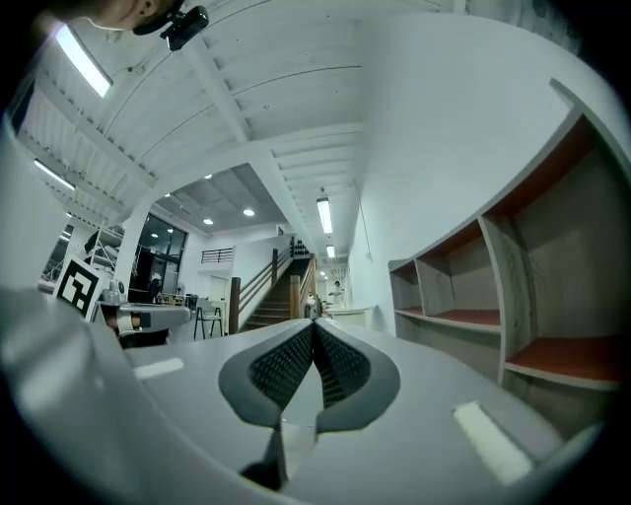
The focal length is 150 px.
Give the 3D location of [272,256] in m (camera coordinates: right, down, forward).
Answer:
(-1.511, 0.280, 5.012)

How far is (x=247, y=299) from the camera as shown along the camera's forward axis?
337.2cm

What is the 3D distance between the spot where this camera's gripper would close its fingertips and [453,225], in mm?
589

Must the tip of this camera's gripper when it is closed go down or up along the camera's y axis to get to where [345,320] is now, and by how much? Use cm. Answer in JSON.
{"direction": "down", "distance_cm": 55.6}

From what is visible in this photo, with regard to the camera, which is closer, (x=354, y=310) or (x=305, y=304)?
(x=354, y=310)

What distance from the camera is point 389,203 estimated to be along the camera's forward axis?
999 mm

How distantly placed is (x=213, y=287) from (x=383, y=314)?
9.047 m

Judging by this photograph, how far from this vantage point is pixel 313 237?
4148 mm

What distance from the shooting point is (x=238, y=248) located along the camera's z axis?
332.9 cm

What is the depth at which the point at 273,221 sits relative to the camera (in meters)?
7.221

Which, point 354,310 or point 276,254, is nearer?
point 354,310

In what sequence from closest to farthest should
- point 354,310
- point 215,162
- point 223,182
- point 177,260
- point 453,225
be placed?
point 453,225 → point 354,310 → point 215,162 → point 223,182 → point 177,260

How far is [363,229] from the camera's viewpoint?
6.693 ft

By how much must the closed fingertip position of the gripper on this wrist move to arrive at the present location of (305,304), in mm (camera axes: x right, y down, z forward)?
(-265, 1283, 3348)

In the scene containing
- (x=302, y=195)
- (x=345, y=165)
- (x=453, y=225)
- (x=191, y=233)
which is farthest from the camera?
(x=191, y=233)

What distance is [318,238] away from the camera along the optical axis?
13.927ft

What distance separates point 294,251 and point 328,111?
19.871 ft

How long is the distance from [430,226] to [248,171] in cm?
511.3

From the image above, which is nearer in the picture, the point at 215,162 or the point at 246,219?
the point at 215,162

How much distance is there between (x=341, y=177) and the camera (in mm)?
2148

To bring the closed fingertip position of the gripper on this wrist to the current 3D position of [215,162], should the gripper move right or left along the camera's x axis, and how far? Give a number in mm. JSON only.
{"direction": "left", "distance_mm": 1203}

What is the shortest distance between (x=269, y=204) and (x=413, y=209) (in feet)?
20.466

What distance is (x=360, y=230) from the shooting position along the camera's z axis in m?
2.264

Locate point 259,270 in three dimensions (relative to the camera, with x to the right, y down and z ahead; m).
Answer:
(-1.663, 0.644, 4.193)

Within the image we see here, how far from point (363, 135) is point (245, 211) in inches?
249.58

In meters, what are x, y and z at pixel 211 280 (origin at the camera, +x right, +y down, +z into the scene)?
(-6.080, 1.844, 7.507)

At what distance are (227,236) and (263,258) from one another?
15.188 ft
